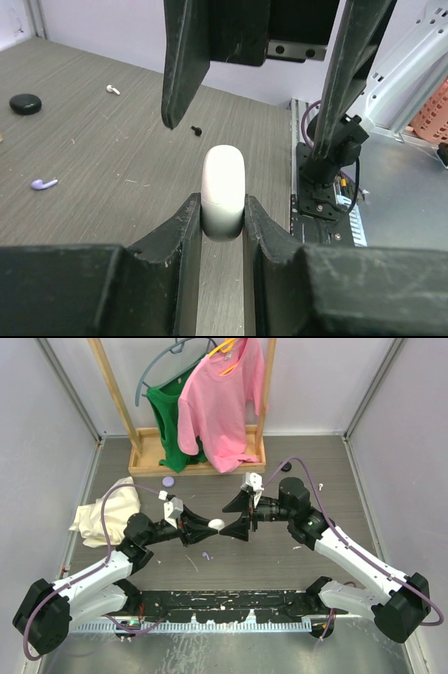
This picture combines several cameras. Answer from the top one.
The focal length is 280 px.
Can you estimate how long the charging case at pixel 223,175 is? 4.5 centimeters
Find the distance between the charging case at pixel 223,175 and the camera. 12.3 centimeters
How far is the tabletop at pixel 105,154 to the charging case at pixel 223,175? 40.2 centimeters
Could you tell me the width of the charging case at pixel 223,175? 2.0 centimeters
